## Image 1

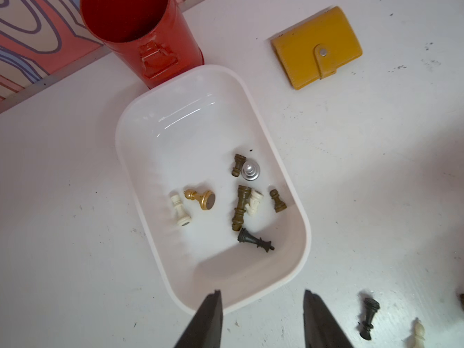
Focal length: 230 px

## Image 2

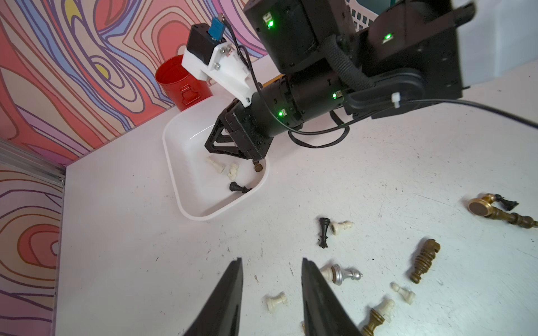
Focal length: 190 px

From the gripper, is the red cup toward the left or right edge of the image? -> left
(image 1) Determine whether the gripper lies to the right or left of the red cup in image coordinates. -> right
